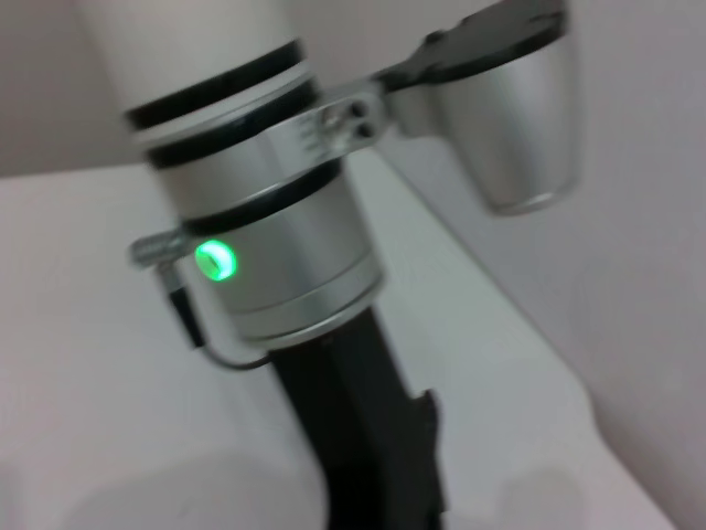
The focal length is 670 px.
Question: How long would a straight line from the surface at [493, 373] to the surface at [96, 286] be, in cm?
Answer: Close to 33.1 cm.

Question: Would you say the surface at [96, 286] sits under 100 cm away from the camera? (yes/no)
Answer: yes

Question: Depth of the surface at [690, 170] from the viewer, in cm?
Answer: It's about 41.4 cm away.

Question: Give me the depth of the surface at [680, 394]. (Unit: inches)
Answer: I'd estimate 17.8 in.

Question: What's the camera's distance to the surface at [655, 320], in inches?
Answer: 18.1 in or so.

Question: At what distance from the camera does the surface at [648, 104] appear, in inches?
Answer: The surface at [648, 104] sits about 16.9 in away.

